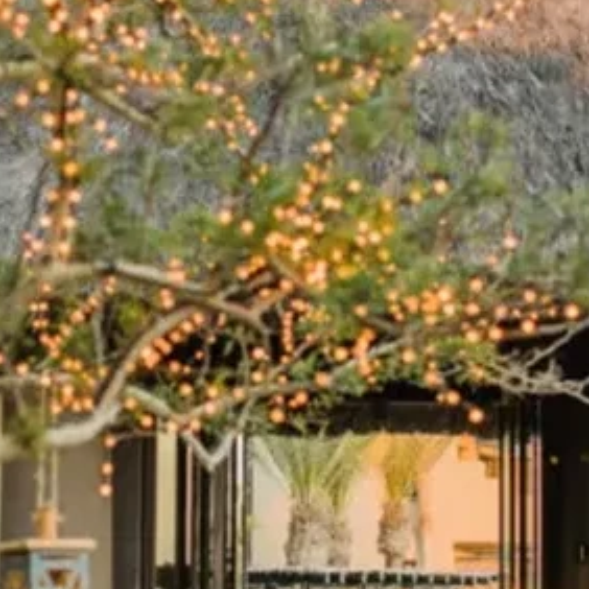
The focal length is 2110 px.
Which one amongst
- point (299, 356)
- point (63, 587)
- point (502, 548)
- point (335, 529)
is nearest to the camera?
point (63, 587)

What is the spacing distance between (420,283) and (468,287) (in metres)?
0.80

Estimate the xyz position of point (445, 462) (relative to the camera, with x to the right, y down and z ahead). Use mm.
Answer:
(1730, 1925, 24217)

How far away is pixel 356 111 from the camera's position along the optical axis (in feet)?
17.6

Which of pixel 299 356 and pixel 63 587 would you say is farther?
pixel 299 356

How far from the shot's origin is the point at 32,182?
8510mm

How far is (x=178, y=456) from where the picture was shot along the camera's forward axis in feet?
29.4

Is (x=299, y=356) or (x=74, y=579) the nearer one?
(x=74, y=579)

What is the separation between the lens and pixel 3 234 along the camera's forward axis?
837 centimetres

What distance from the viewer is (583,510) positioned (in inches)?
563

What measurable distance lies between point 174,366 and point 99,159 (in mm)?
2645

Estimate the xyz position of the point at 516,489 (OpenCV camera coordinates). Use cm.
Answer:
(148, 130, 1409)

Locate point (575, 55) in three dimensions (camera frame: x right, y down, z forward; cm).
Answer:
(121, -103, 922)

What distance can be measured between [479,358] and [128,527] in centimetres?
196

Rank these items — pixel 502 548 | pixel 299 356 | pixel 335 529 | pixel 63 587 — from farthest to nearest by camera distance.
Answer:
pixel 335 529 → pixel 502 548 → pixel 299 356 → pixel 63 587

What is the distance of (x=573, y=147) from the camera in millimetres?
8688

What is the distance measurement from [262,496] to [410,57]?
1855 cm

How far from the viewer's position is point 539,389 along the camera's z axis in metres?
8.11

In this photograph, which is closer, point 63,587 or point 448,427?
point 63,587

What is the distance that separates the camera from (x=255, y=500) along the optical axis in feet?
76.6

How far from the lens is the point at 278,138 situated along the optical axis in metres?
8.48

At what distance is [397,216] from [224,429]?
2444 millimetres

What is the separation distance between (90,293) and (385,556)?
16.3m
